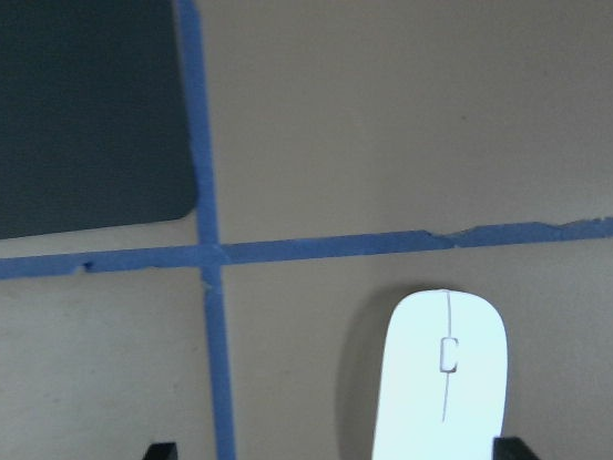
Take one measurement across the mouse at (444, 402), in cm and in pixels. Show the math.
True size ≈ 5.9 cm
Endpoints: (378, 395), (503, 409)
Size in pixels = √((503 − 378)² + (409 − 395)²) = 126 px
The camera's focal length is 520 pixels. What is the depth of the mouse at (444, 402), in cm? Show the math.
Distance = focal length × true size / size in pixels = 520 × 5.9 / 126 = 24.3 cm
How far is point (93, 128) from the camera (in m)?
0.232
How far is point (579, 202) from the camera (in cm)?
24.2
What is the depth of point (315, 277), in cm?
24.7
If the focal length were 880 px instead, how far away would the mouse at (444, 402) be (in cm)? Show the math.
Distance = focal length × true size / size in pixels = 880 × 5.9 / 126 = 41.2 cm
